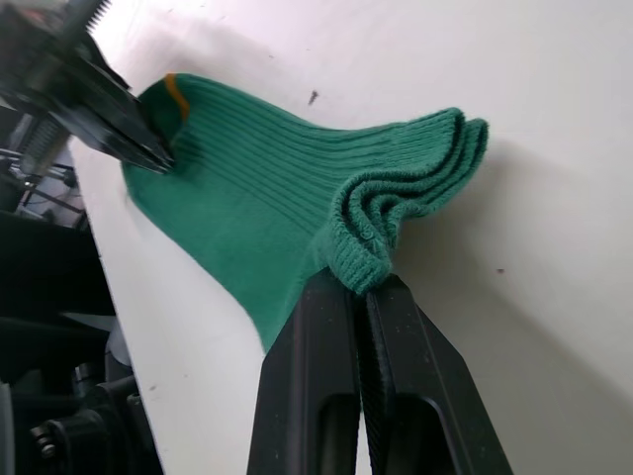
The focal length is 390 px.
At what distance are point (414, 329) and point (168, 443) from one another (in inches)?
6.25

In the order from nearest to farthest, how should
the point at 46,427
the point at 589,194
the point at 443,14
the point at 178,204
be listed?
the point at 589,194 → the point at 443,14 → the point at 178,204 → the point at 46,427

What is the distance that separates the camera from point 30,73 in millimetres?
175

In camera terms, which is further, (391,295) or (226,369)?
(226,369)

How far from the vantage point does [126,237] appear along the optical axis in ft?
0.79

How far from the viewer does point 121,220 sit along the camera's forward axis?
0.822ft

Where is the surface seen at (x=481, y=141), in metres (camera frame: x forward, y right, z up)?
(0.104, 0.044, 0.025)

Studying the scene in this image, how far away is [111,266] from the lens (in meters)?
0.24

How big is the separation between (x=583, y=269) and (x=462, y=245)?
0.03m

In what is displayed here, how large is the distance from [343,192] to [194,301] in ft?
0.40

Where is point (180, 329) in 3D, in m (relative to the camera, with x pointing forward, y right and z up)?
(0.189, -0.067, -0.046)

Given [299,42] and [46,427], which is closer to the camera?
[299,42]

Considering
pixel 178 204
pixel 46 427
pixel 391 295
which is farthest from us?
pixel 46 427

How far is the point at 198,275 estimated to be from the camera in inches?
7.52

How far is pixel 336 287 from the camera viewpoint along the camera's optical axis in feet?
0.25

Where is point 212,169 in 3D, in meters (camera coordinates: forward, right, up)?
(0.189, -0.051, 0.032)

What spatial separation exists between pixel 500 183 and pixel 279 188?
0.08m

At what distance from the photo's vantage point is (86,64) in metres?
0.19

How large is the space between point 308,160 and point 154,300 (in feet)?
0.40

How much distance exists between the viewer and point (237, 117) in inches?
7.21

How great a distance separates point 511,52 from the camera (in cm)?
12.1

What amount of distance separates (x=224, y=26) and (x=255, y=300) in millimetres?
175
